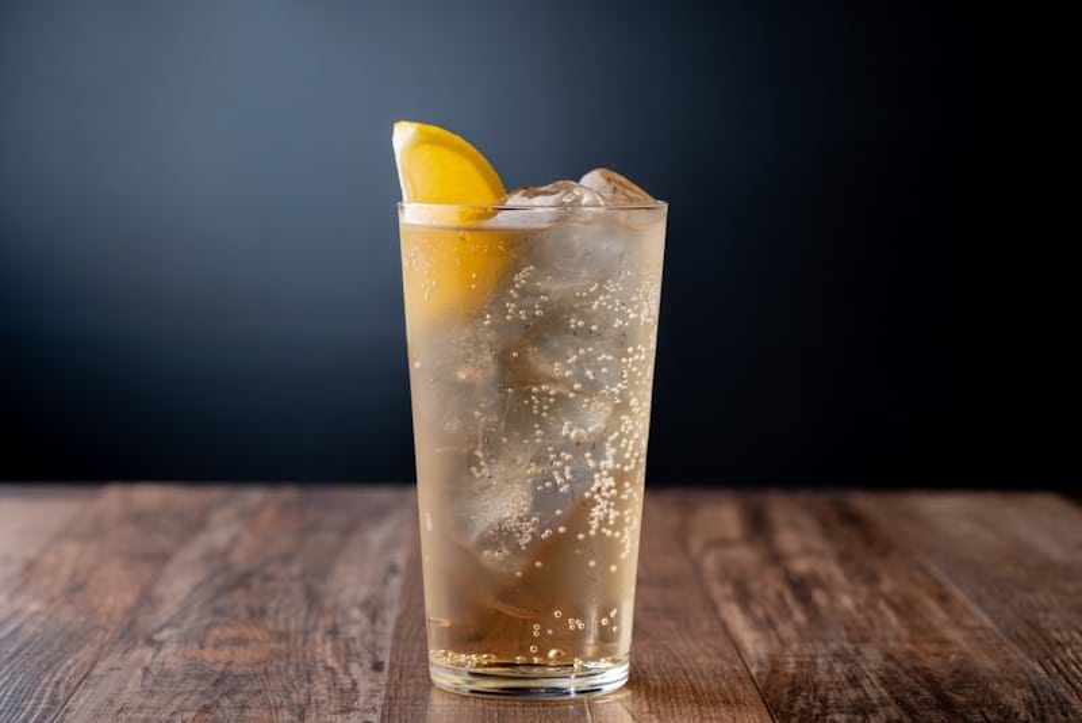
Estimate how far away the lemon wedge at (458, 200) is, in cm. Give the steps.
Edge pixels: (429, 124), (444, 319)
Actual size ≈ 5.8 cm
Size in pixels = √((444 - 429)² + (319 - 124)²) = 196 px
Focal length ≈ 3000 px
Distance from the camera = focal length × actual size / size in pixels = 3000 × 5.8 / 196 = 88.8 cm
